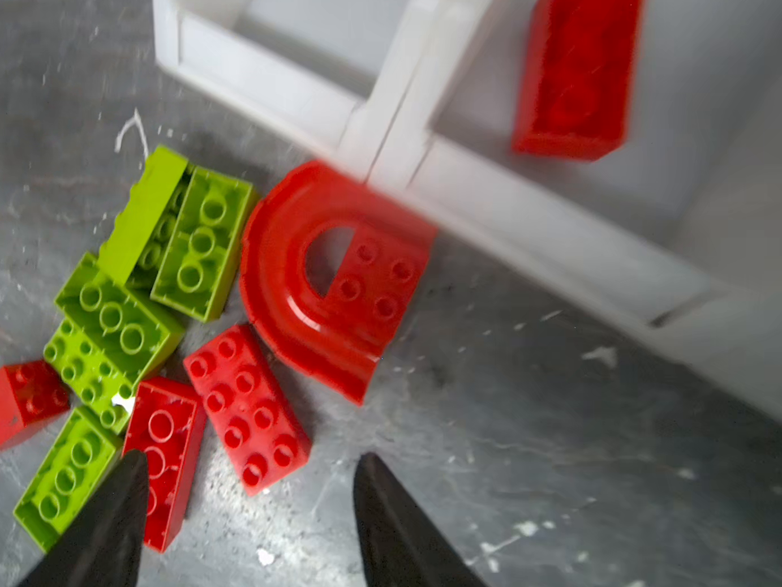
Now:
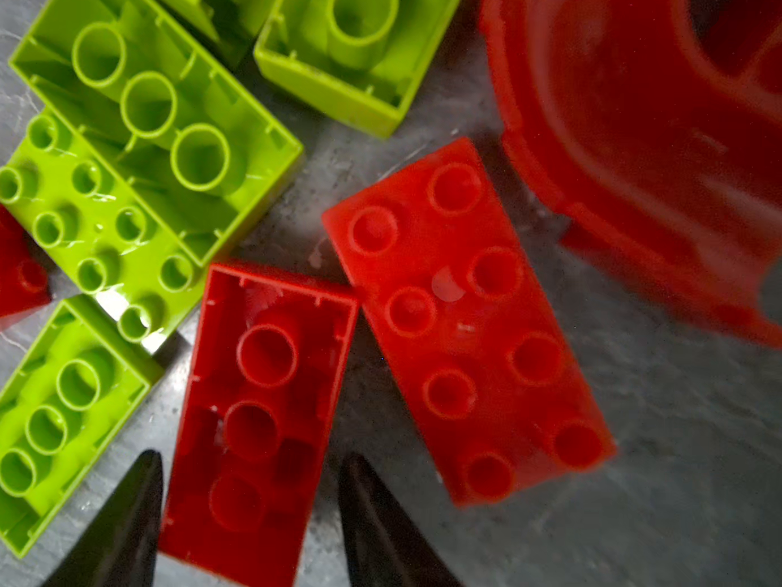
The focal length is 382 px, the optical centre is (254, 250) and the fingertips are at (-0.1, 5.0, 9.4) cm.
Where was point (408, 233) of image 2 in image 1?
[211, 367]
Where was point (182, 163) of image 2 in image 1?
[125, 342]
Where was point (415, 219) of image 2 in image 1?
[214, 361]
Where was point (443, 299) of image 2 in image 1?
[226, 394]
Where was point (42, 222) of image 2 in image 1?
[66, 370]
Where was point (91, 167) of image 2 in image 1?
[88, 342]
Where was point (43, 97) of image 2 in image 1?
[67, 316]
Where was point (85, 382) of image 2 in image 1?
[85, 452]
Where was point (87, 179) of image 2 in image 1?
[87, 346]
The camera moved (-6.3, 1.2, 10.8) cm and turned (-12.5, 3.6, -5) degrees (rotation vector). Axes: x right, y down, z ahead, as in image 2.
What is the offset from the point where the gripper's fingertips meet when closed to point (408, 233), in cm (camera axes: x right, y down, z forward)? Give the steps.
In image 1: (211, 367)
Lens distortion: small
Corrected for the turn = (211, 367) rotated by (12.5, -3.6, 5) degrees = (182, 276)
Parallax in x = 182 - 408 = -226 px
Pixels from centre = 182 - 254 = -72 px
Depth = (focal length * move right - pixels from centre * move ahead) / parallax = (382 * (-6.3) - (-72) * 10.8) / (-226) = (-2406.6 - (-777.6)) / (-226) = -1629 / (-226) = 7.2 cm
Right of the camera = (x - centre x) * depth / focal length = (408 - 254) * 7.2 / 382 = 2.9 cm
Down from the camera = (y - centre y) * depth / focal length = (233 - 250) * 7.2 / 382 = -0.3 cm
From the fingertips = (right, down, depth) - fingertips = (2.9, -0.3, 7.2) - (-0.1, 5.0, 9.4) = (3.0, -5.3, -2.2) cm
Would closing now pinch that exact spot? no
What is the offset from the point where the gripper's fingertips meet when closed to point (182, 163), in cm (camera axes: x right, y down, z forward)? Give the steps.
In image 1: (125, 342)
Lens distortion: small
Corrected for the turn = (125, 342) rotated by (12.5, -3.6, 5) degrees = (97, 246)
Parallax in x = 97 - 182 = -85 px
Pixels from centre = 97 - 254 = -157 px
Depth = (focal length * move right - pixels from centre * move ahead) / parallax = (382 * (-6.3) - (-157) * 10.8) / (-85) = (-2406.6 - (-1695.6)) / (-85) = -711 / (-85) = 8.4 cm
Right of the camera = (x - centre x) * depth / focal length = (182 - 254) * 8.4 / 382 = -1.6 cm
Down from the camera = (y - centre y) * depth / focal length = (163 - 250) * 8.4 / 382 = -1.9 cm
From the fingertips = (right, down, depth) - fingertips = (-1.6, -1.9, 8.4) - (-0.1, 5.0, 9.4) = (-1.5, -6.9, -1.0) cm
Would closing now pinch that exact spot? no
